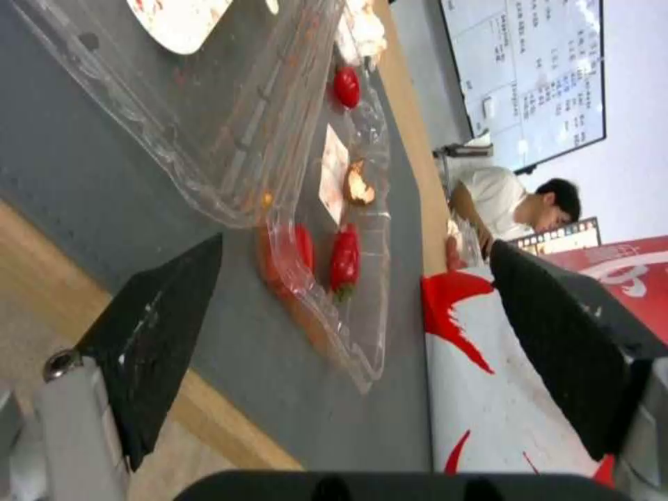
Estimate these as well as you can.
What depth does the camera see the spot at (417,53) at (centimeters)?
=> 295.3
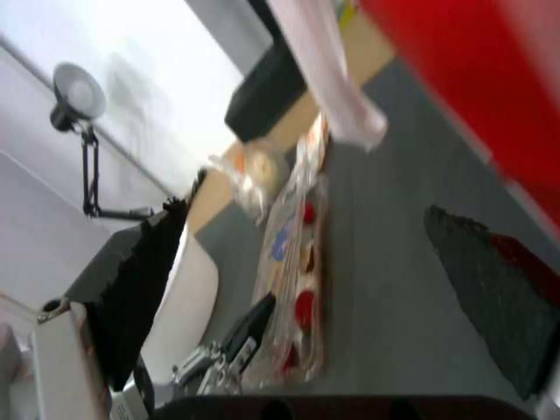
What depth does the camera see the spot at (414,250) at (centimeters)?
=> 27.5
